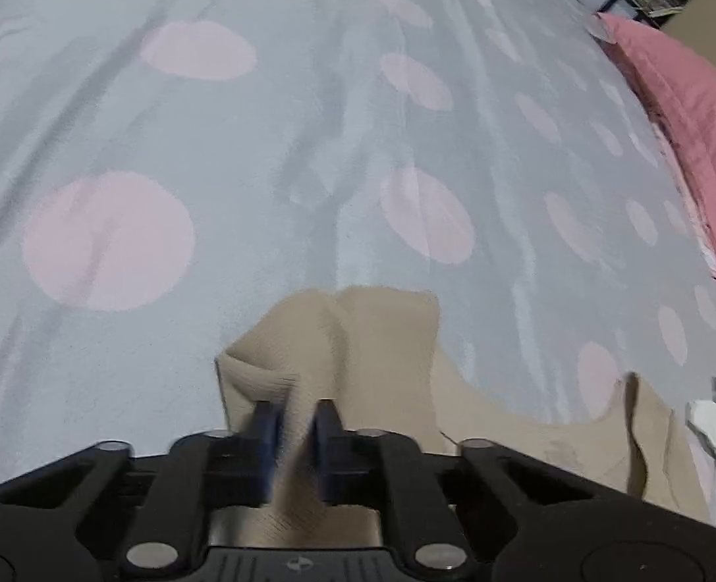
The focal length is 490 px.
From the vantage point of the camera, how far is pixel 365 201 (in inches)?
10.95

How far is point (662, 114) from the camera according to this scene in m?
0.851

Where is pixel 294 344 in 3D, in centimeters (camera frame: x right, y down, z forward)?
(-2.4, 2.0, 18.3)

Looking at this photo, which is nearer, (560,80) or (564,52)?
(560,80)

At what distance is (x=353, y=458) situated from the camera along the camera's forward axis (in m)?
0.102

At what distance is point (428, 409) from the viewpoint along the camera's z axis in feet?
0.733

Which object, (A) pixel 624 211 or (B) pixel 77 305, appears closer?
(B) pixel 77 305

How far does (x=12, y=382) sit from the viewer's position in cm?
14.2

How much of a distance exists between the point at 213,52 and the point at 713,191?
864 mm

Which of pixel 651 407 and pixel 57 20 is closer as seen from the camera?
pixel 57 20

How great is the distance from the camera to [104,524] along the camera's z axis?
0.068 metres

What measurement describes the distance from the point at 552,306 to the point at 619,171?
0.353 metres

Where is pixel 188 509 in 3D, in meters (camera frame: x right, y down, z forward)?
(-0.026, 0.035, 0.069)

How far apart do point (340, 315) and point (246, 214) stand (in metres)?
0.070

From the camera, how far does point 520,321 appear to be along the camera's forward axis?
30.5cm

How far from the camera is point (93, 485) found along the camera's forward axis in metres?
0.071

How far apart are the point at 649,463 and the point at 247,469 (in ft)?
1.090

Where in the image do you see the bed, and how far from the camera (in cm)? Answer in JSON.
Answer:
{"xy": [230, 120], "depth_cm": 25.4}

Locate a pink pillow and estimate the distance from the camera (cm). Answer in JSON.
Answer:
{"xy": [711, 159], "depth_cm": 73.5}
